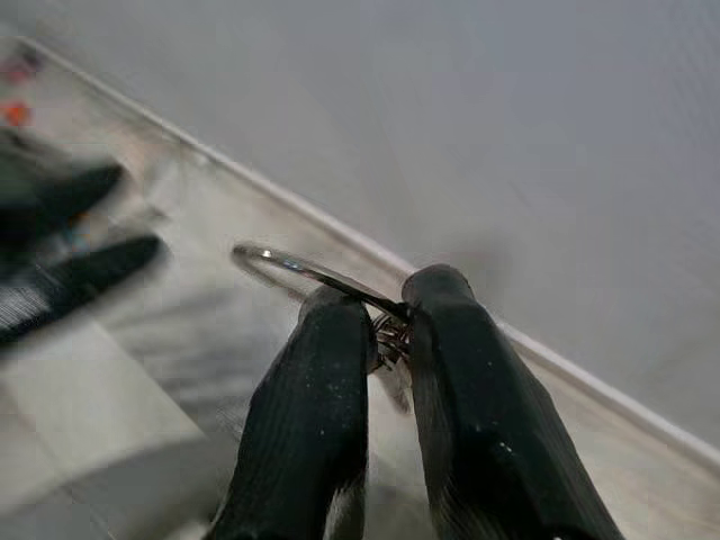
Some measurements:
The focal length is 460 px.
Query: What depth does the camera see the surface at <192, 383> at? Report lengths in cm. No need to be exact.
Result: 91 centimetres
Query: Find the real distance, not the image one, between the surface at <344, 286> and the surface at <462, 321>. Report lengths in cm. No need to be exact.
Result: 3 centimetres
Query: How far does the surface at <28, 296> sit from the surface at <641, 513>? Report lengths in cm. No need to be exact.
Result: 76 centimetres
